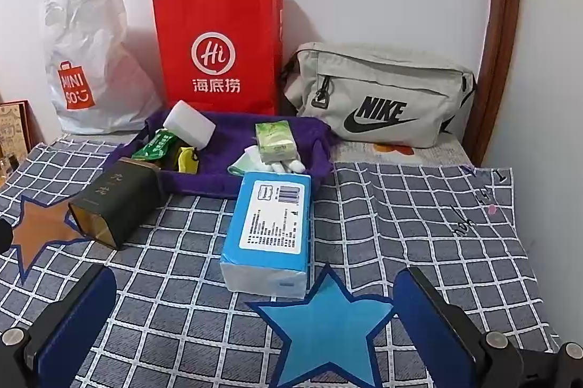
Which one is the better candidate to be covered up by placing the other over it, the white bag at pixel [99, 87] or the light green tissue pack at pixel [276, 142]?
the light green tissue pack

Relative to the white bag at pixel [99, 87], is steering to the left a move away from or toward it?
toward

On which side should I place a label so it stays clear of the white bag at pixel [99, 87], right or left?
right

